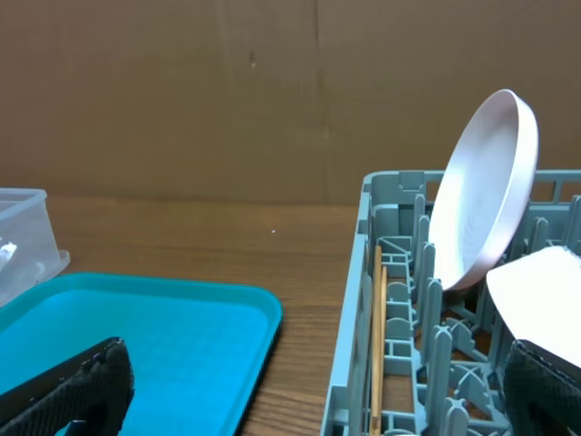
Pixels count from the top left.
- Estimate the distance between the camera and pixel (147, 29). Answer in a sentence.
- I'd say 606 mm.
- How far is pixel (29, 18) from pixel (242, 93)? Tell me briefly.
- Around 379 mm.
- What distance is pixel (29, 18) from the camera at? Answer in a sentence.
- It's 659 mm away.
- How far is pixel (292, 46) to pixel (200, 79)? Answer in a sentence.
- My estimate is 157 mm.
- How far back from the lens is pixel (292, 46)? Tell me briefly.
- 551 mm.
